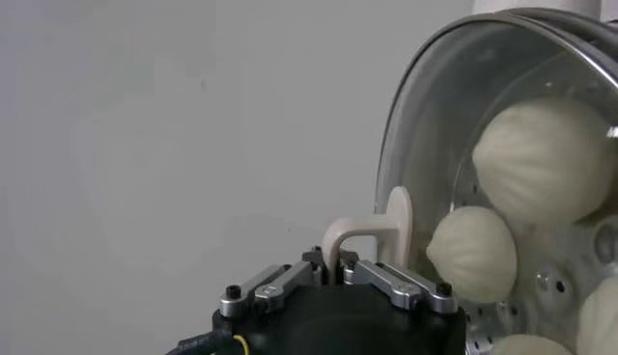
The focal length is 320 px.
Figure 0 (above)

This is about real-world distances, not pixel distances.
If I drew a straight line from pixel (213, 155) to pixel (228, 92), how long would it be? 9.8 centimeters.
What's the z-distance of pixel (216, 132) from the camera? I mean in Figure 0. 48.1 centimeters.
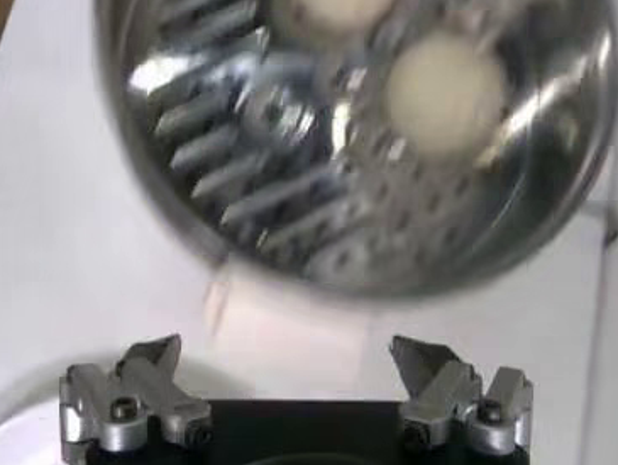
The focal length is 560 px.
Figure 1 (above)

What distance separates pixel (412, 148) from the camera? 36.9 centimeters.
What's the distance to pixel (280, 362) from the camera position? 29.2 centimeters.
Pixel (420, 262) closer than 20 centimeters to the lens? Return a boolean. False
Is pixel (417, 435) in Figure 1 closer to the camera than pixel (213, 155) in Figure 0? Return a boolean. True
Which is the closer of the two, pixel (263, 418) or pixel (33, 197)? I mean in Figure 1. Pixel (263, 418).
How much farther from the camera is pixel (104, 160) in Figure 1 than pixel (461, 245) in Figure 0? 22.9 centimeters.
